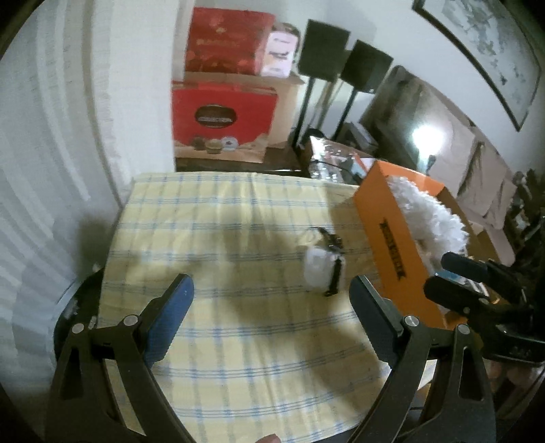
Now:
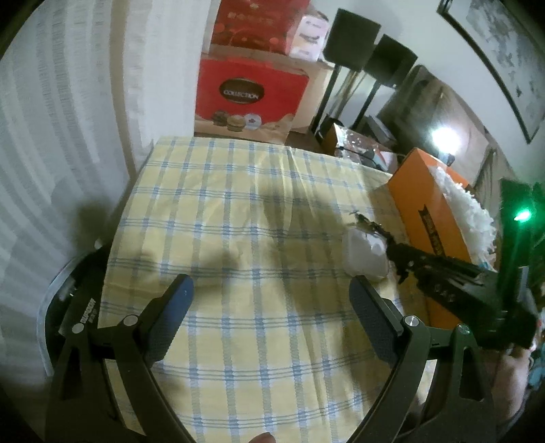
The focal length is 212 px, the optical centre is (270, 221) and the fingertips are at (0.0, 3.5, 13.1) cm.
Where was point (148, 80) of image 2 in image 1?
[121, 128]
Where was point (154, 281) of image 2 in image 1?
[139, 300]
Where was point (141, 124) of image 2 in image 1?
[120, 166]
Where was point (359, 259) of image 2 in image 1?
[316, 276]
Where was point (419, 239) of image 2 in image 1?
[380, 251]
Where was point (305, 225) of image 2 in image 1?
[260, 248]
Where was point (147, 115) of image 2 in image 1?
[125, 155]
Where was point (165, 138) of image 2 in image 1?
[142, 176]
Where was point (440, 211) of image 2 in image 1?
[397, 224]
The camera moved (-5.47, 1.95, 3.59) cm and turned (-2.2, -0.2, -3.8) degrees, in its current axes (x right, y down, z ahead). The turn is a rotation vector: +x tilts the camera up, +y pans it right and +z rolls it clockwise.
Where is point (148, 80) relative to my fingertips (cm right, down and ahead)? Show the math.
Match in image 1: (121, 128)
Lens distortion: too large to triangulate
Depth by eye ≈ 19.1 cm
Right of the camera ≈ -15.4 cm
Down from the camera ≈ -17.9 cm
Offset = (right, down, depth) − fingertips = (-15.4, -17.9, 19.1) − (0.0, 3.5, 13.1) = (-15.4, -21.4, 6.0) cm
Would the fingertips close on that exact spot? no
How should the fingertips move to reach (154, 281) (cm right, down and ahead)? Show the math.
Match in image 1: (139, 300)
Lens distortion: too large to triangulate
Depth by eye ≈ 16.6 cm
Right of the camera ≈ -10.5 cm
Down from the camera ≈ 5.5 cm
Offset = (right, down, depth) − fingertips = (-10.5, 5.5, 16.6) − (0.0, 3.5, 13.1) = (-10.5, 2.0, 3.5) cm
Would the fingertips close on that exact spot? no
